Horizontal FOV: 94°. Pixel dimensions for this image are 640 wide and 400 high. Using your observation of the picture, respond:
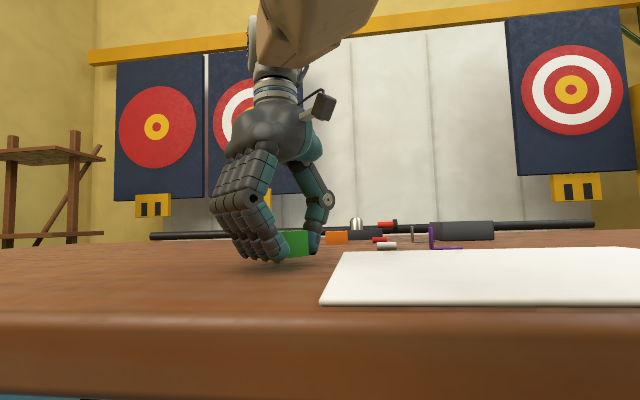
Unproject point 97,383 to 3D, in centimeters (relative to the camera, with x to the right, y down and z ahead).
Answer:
(-14.6, 12.0, 19.5)

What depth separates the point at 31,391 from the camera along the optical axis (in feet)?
0.663

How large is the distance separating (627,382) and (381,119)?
3171mm

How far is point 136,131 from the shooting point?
2.989 m

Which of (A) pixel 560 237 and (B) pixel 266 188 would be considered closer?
(B) pixel 266 188

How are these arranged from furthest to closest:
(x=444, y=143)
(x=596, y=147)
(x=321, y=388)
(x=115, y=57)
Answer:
(x=115, y=57)
(x=444, y=143)
(x=596, y=147)
(x=321, y=388)

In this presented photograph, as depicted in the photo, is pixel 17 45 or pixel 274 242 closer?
pixel 274 242

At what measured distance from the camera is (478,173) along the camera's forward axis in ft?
9.765

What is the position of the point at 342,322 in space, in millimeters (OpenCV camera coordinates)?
(14, 74, 180)

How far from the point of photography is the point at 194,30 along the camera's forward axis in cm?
382.4

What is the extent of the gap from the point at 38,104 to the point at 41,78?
0.304 meters

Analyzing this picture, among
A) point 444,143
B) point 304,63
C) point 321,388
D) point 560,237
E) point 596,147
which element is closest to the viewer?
point 321,388

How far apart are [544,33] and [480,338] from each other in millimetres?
3252

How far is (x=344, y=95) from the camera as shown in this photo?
3215 mm

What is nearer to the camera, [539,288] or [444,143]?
[539,288]

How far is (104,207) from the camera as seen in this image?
3800 millimetres

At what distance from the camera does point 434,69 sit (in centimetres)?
311.1

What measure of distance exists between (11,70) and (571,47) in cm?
519.3

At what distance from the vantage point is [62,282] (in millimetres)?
325

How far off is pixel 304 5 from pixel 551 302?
0.725ft

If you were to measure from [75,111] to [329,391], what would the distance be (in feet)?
15.663

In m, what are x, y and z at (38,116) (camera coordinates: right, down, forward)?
(-3.065, -0.909, 3.237)

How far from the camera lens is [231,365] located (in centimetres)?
18.5
